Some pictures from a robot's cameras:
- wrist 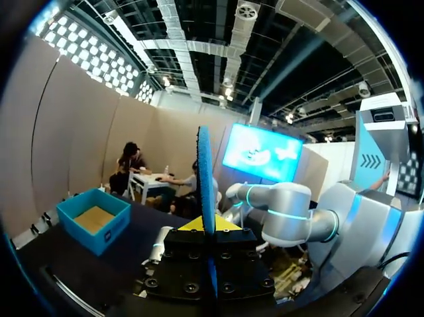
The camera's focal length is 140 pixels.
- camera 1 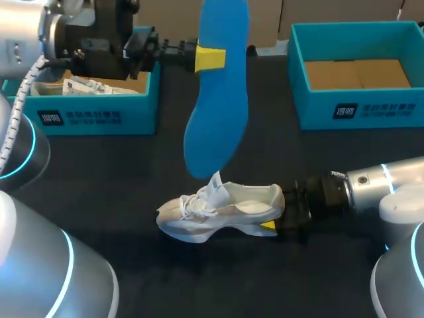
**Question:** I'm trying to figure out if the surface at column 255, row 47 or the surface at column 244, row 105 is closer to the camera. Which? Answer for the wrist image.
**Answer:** The surface at column 255, row 47

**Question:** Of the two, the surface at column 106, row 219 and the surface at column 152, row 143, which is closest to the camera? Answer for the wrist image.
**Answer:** The surface at column 106, row 219

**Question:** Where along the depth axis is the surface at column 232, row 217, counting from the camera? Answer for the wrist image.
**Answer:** Approx. 0.64 m

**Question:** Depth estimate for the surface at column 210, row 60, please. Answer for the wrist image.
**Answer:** Approx. 4.22 m

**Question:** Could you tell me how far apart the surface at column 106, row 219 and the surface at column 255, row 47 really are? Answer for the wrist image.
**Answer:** Approx. 4.99 m

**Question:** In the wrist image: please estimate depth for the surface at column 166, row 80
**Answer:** Approx. 5.97 m

